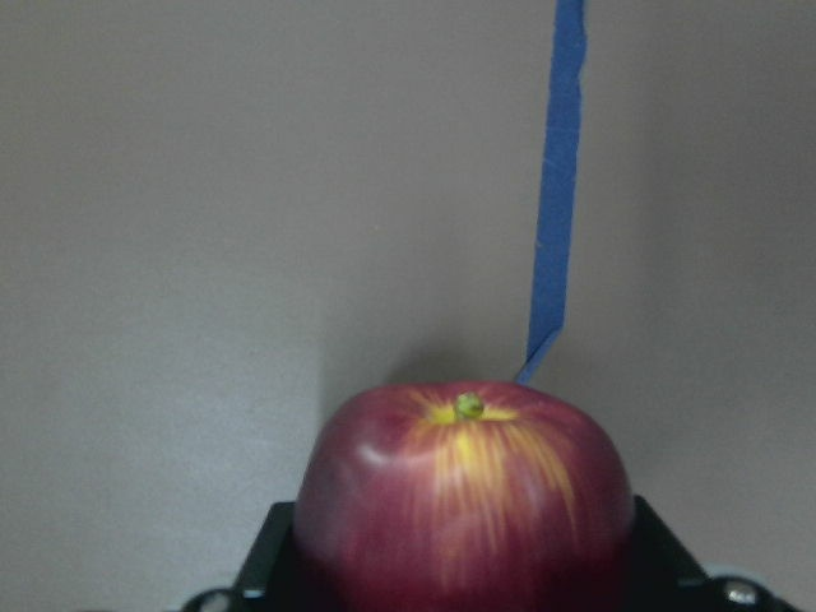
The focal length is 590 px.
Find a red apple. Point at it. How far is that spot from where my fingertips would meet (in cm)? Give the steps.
Where the fingertips would meet: at (454, 519), depth ≈ 16.0 cm
Red apple: at (451, 496), depth ≈ 13.1 cm
Forward = object depth − fingertip depth = 13.1 − 16.0 = -2.9 cm
Right of the fingertips ≈ -0.3 cm
Down from the fingertips ≈ -1.5 cm
Distance = √(forward² + right² + down²) = √((-2.9)² + (-0.3)² + (-1.5)²) = 3.3 cm
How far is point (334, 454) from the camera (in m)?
0.151
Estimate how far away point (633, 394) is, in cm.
17.3
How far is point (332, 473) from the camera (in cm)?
14.6
